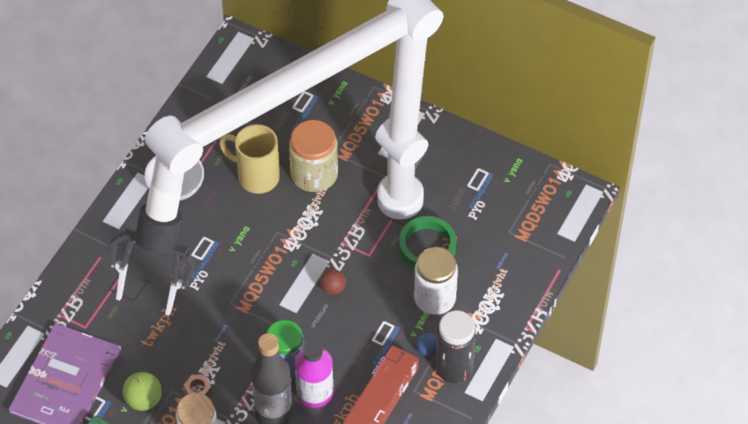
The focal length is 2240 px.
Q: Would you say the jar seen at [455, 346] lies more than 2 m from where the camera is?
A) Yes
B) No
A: A
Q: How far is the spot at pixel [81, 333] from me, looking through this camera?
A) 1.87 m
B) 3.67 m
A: B
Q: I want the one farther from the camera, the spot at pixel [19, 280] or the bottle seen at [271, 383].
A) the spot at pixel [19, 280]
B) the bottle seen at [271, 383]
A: A
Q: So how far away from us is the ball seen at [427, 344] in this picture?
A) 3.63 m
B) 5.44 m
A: A
